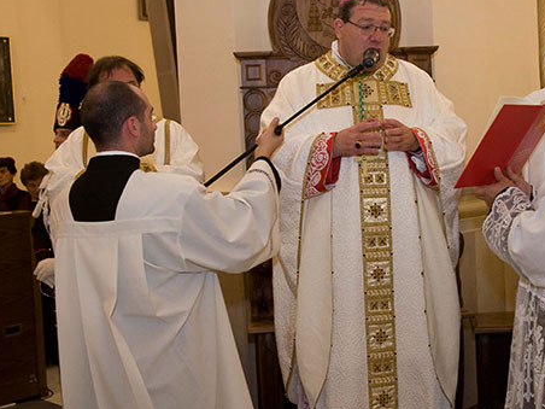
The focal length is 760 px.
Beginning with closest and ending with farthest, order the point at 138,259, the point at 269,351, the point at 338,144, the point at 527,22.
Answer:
1. the point at 138,259
2. the point at 338,144
3. the point at 269,351
4. the point at 527,22

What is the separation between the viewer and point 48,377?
608 cm

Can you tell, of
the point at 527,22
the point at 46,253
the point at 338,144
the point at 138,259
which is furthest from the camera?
the point at 46,253

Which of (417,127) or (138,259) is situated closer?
(138,259)

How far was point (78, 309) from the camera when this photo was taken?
8.06 ft

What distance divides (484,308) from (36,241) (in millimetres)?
3633

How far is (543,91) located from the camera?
10.6ft

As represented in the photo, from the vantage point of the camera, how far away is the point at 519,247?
2.33m

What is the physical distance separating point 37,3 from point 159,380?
807 centimetres

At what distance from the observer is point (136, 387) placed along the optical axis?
2338mm

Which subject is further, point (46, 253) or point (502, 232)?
point (46, 253)

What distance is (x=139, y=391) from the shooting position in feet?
7.68

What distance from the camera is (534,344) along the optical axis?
97.2 inches

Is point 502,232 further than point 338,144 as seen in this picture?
No

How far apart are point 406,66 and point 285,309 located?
1.22 meters

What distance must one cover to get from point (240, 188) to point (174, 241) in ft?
0.97

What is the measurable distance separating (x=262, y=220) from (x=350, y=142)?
663 mm

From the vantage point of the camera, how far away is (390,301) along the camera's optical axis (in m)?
3.12

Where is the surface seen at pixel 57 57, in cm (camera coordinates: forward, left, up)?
(974, 263, 182)

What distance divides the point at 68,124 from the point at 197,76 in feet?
3.09

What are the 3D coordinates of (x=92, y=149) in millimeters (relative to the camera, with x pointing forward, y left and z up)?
(3499, 792, 249)

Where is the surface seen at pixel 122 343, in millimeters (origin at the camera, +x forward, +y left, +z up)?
(2357, 441, -411)

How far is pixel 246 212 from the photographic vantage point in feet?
8.05
